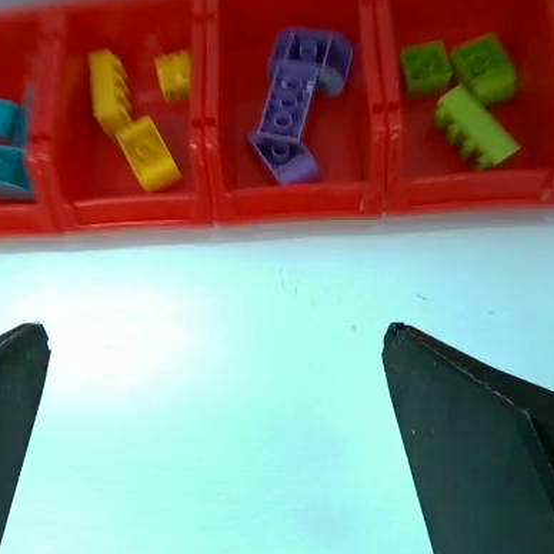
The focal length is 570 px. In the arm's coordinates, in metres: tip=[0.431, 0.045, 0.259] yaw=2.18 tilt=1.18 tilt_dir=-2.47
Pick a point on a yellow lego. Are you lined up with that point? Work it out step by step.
Yellow lego: pixel (142, 144)
Spot straight below the gripper: (279, 402)
Offset right in the picture ≈ -0.100 m
Offset up in the picture ≈ 0.200 m
Picture right, in the arm's axes = (cos(yaw), sin(yaw)) = (cos(2.18), sin(2.18)) = (-0.572, 0.820)
Picture up, in the arm's axes = (-sin(yaw), cos(yaw)) = (-0.820, -0.572)
Move = offset right * picture right + offset up * picture up = -0.100 * (-0.572, 0.820) + 0.200 * (-0.820, -0.572) = (-0.107, -0.196) m
New position = tip + move = (0.431, 0.045) + (-0.107, -0.196) = (0.324, -0.151) m
Distance to move = sqrt((-0.107)^2 + (-0.196)^2) = 0.223 m
Lined up (within 0.02 m)? 0.223 >= 0.02, so no
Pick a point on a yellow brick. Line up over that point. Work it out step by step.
Yellow brick: pixel (174, 67)
Spot straight below the gripper: (279, 402)
Offset right in the picture ≈ -0.075 m
Offset up in the picture ≈ 0.270 m
Picture right, in the arm's axes = (cos(yaw), sin(yaw)) = (cos(2.18), sin(2.18)) = (-0.572, 0.820)
Picture up, in the arm's axes = (-sin(yaw), cos(yaw)) = (-0.820, -0.572)
Move = offset right * picture right + offset up * picture up = -0.075 * (-0.572, 0.820) + 0.270 * (-0.820, -0.572) = (-0.179, -0.216) m
New position = tip + move = (0.431, 0.045) + (-0.179, -0.216) = (0.252, -0.171) m
Distance to move = sqrt((-0.179)^2 + (-0.216)^2) = 0.281 m
Lined up before the move (within 0.02 m)? 0.281 >= 0.02, so no
